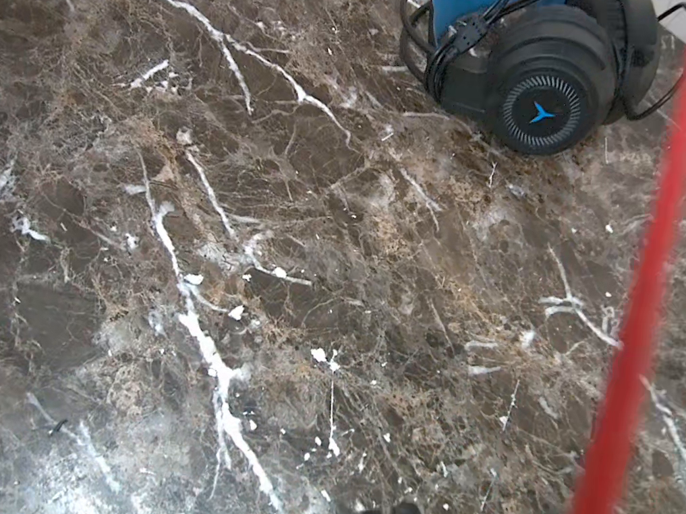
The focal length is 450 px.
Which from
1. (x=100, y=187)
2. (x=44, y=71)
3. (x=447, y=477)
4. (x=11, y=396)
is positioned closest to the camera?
(x=447, y=477)

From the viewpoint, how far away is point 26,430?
29.0 cm

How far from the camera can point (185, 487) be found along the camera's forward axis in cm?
27.5

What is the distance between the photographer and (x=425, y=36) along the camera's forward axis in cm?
43.9

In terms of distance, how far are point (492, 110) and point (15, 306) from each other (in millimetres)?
359

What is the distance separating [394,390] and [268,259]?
0.126 meters

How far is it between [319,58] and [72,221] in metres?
0.237

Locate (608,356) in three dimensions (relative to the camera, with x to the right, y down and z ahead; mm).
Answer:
(192, 67, 306)

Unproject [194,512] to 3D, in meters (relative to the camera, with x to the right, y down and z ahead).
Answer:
(-0.084, 0.139, 0.269)

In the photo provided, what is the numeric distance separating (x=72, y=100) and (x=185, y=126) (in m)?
0.093

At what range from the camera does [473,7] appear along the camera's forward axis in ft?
1.439

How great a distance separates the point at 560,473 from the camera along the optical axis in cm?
27.4

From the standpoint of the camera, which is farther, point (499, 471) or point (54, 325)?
point (54, 325)

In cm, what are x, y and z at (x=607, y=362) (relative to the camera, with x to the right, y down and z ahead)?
(19.0, 7.1, 30.4)

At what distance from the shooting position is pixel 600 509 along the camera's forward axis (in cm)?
26.4

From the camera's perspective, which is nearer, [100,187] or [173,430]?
[173,430]

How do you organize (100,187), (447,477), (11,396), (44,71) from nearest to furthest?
1. (447,477)
2. (11,396)
3. (100,187)
4. (44,71)

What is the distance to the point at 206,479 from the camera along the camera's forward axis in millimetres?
276

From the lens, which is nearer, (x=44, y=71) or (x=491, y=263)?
(x=491, y=263)

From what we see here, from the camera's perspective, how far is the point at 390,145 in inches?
15.08

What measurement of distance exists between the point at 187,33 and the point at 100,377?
29.0 cm

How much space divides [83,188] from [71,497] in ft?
0.654

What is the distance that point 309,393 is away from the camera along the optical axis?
11.69 inches
